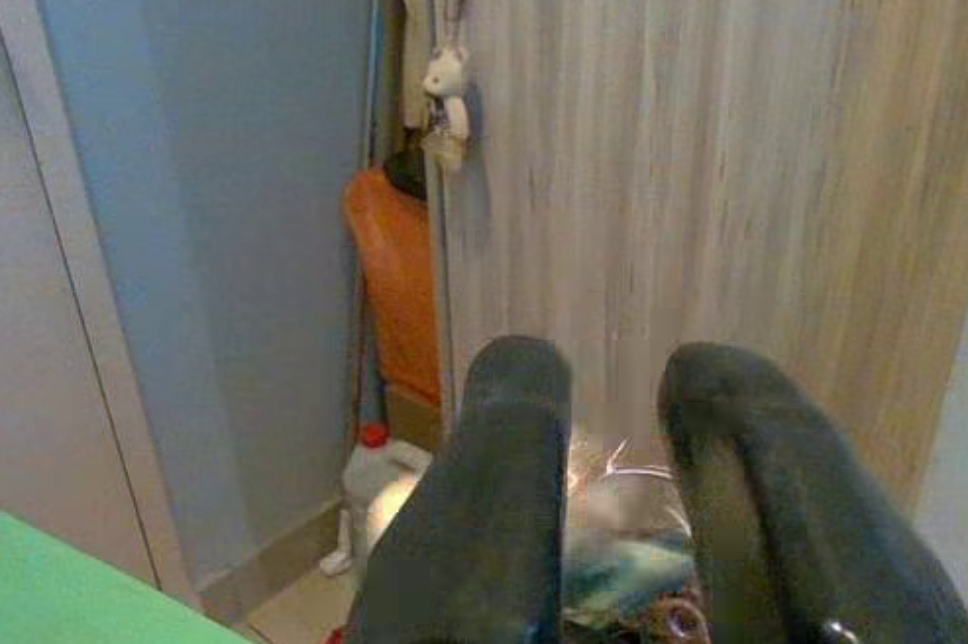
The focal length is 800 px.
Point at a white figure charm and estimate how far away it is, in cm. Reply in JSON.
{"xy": [444, 83], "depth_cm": 77.6}
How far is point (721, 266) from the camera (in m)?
0.702
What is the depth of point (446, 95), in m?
0.780
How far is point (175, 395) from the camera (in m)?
1.027
